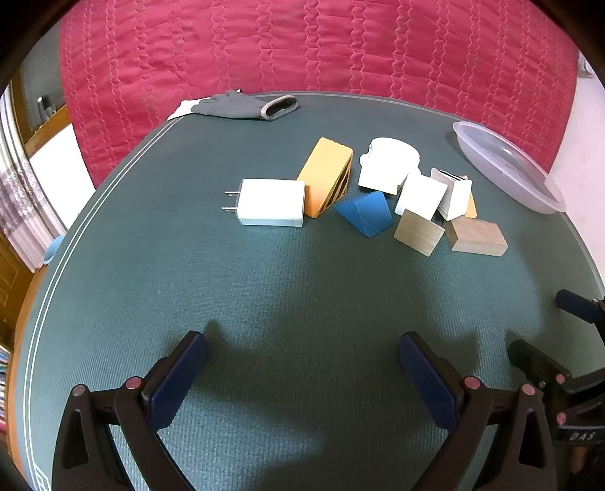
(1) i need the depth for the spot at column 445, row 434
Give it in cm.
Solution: 7.7 centimeters
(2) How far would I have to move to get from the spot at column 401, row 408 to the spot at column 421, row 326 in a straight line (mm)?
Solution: 47 millimeters
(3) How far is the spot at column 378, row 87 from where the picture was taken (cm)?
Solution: 39.7 centimeters
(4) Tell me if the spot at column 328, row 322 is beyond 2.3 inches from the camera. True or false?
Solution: True
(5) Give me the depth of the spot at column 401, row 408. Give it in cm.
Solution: 8.9 centimeters
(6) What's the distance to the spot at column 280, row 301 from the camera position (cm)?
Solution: 12.3 centimeters
